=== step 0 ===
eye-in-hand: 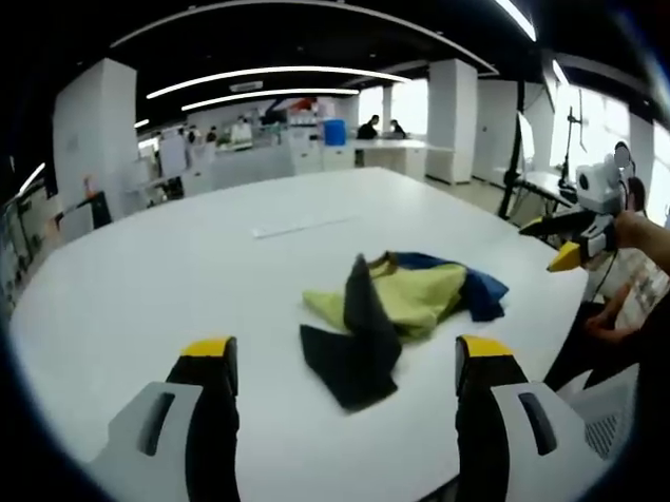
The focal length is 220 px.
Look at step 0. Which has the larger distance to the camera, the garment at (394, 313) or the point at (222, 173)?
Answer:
The point at (222, 173)
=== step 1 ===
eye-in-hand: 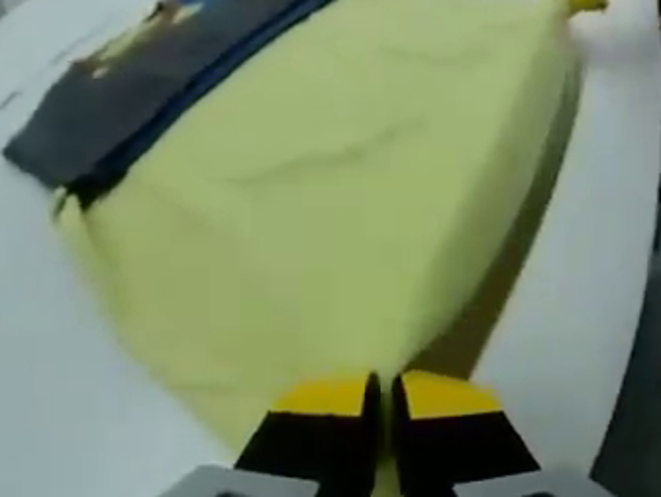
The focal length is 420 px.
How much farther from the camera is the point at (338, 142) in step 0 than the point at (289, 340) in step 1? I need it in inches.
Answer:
92.3 inches
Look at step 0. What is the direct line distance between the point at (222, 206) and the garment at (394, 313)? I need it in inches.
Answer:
28.7 inches
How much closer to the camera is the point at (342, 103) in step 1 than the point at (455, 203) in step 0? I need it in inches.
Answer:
18.0 inches
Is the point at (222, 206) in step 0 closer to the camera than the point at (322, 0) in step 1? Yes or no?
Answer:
No
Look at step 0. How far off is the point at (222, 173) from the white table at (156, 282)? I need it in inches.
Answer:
33.1 inches
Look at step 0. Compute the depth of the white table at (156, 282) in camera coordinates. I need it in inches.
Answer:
15.4 inches
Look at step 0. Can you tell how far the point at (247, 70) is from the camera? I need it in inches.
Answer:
127.6 inches
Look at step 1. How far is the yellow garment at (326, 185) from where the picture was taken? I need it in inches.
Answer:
8.3 inches
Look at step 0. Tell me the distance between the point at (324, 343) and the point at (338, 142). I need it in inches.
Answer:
104.6 inches
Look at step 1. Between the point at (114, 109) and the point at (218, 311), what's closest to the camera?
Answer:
The point at (218, 311)
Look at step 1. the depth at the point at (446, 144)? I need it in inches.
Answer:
8.4 inches
